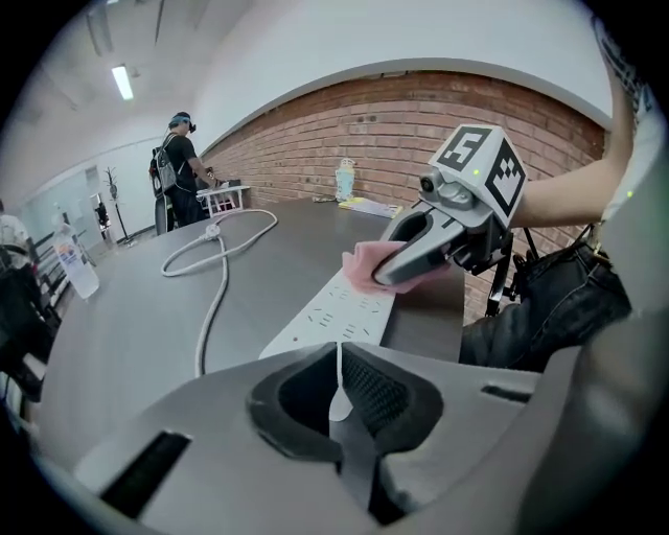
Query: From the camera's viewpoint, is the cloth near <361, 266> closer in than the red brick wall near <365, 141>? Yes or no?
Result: yes
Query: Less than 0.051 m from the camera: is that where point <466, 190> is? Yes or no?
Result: no
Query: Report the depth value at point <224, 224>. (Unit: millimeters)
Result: 468 mm
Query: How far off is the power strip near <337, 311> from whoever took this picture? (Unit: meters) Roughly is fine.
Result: 0.16 m
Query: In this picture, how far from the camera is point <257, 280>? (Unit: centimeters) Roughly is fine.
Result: 24 cm
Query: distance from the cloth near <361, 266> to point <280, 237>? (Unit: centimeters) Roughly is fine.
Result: 29 cm
